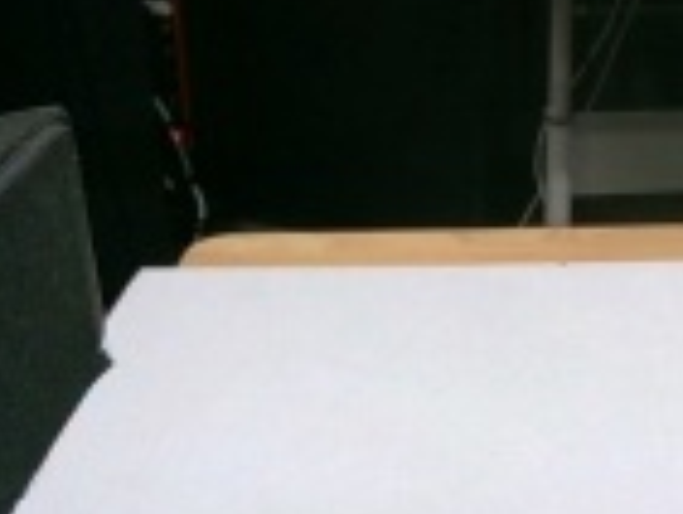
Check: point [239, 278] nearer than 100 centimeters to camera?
Yes

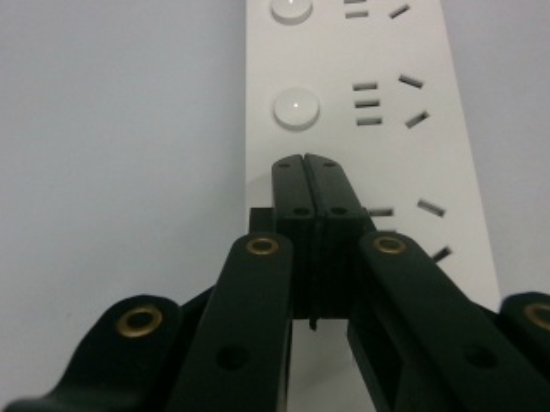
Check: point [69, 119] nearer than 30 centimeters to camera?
Yes

